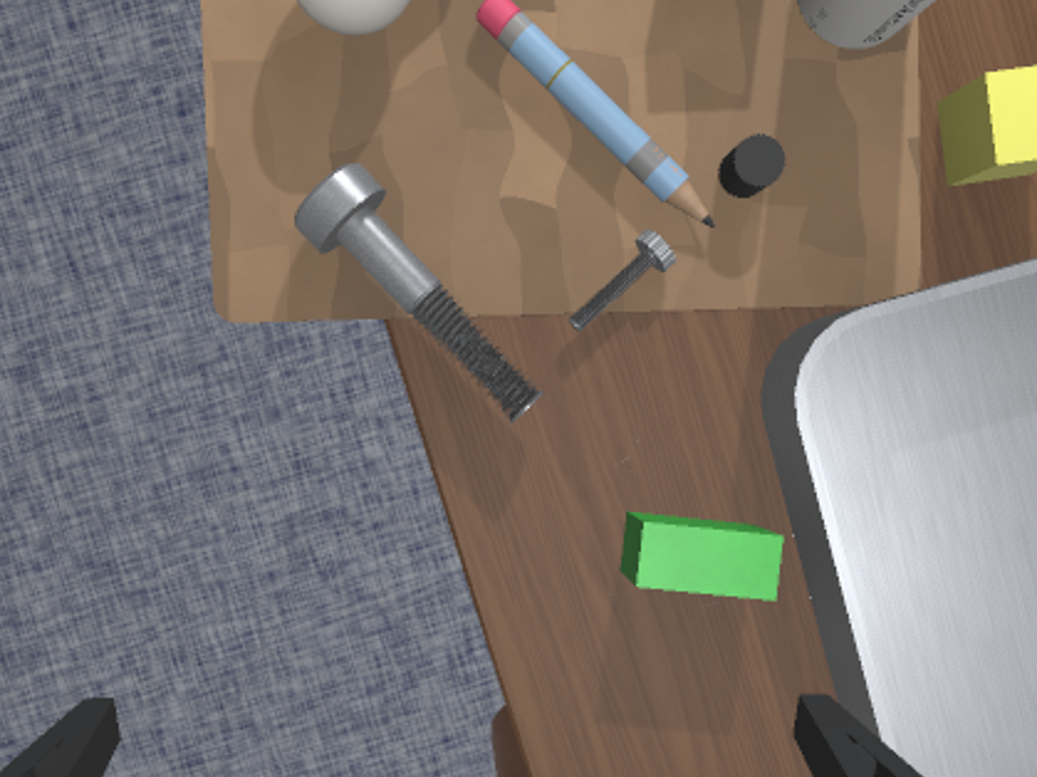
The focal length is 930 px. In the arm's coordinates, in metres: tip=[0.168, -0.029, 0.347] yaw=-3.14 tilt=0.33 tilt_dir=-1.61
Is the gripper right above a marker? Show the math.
Marker: at (590, 105)
Spot straight below the gripper: (451, 497)
Error right in the image ≈ 0.059 m
Error up in the image ≈ 0.169 m
Image right, in the arm's axes = (cos(yaw), sin(yaw)) = (cos(-3.14), sin(-3.14)) = (-1.000, -0.002)
Image up, in the arm's axes = (-sin(yaw), cos(yaw)) = (0.002, -1.000)
Move = error right * image right + error up * image up = 0.059 * (-1.000, -0.002) + 0.169 * (0.002, -1.000) = (-0.059, -0.169) m
Target = tip + move = (0.168, -0.029) + (-0.059, -0.169) = (0.109, -0.198) m
Length of the move = sqrt((-0.059)^2 + (-0.169)^2) = 0.179 m
Lined up (within 0.02 m)? 0.179 >= 0.02, so no
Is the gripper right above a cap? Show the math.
Cap: at (751, 167)
Spot straight below the gripper: (451, 497)
Error right in the image ≈ 0.126 m
Error up in the image ≈ 0.142 m
Image right, in the arm's axes = (cos(yaw), sin(yaw)) = (cos(-3.14), sin(-3.14)) = (-1.000, -0.002)
Image up, in the arm's axes = (-sin(yaw), cos(yaw)) = (0.002, -1.000)
Move = error right * image right + error up * image up = 0.126 * (-1.000, -0.002) + 0.142 * (0.002, -1.000) = (-0.126, -0.142) m
Target = tip + move = (0.168, -0.029) + (-0.126, -0.142) = (0.042, -0.171) m
Length of the move = sqrt((-0.126)^2 + (-0.142)^2) = 0.190 m
Lined up (within 0.02 m)? 0.190 >= 0.02, so no
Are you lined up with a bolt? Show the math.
Bolt: at (404, 278)
Spot straight below the gripper: (451, 497)
Error right in the image ≈ -0.019 m
Error up in the image ≈ 0.094 m
Image right, in the arm's axes = (cos(yaw), sin(yaw)) = (cos(-3.14), sin(-3.14)) = (-1.000, -0.002)
Image up, in the arm's axes = (-sin(yaw), cos(yaw)) = (0.002, -1.000)
Move = error right * image right + error up * image up = -0.019 * (-1.000, -0.002) + 0.094 * (0.002, -1.000) = (0.019, -0.094) m
Target = tip + move = (0.168, -0.029) + (0.019, -0.094) = (0.187, -0.123) m
Length of the move = sqrt(0.019^2 + (-0.094)^2) = 0.096 m
Lined up (within 0.02 m)? 0.096 >= 0.02, so no
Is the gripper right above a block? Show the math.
Block: at (701, 555)
Spot straight below the gripper: (451, 497)
Error right in the image ≈ 0.103 m
Error up in the image ≈ -0.020 m
Image right, in the arm's axes = (cos(yaw), sin(yaw)) = (cos(-3.14), sin(-3.14)) = (-1.000, -0.002)
Image up, in the arm's axes = (-sin(yaw), cos(yaw)) = (0.002, -1.000)
Move = error right * image right + error up * image up = 0.103 * (-1.000, -0.002) + (-0.020) * (0.002, -1.000) = (-0.103, 0.020) m
Target = tip + move = (0.168, -0.029) + (-0.103, 0.020) = (0.065, -0.009) m
Length of the move = sqrt((-0.103)^2 + 0.020^2) = 0.105 m
Lined up (within 0.02 m)? 0.105 >= 0.02, so no
